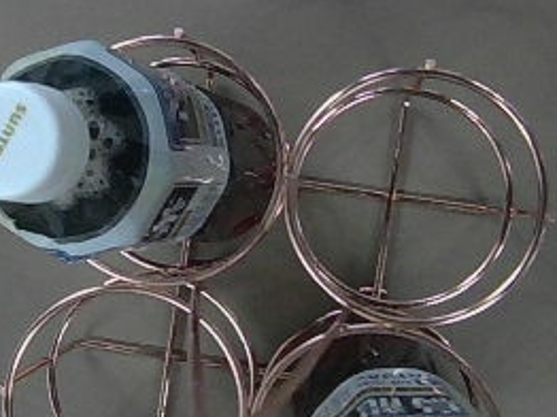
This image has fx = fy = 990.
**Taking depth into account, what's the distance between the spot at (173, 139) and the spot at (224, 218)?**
About 0.105 meters

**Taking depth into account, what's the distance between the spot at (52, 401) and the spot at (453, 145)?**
About 0.216 meters

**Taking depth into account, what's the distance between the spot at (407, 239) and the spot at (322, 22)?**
About 0.104 meters

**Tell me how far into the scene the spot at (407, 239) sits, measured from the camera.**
About 0.446 meters

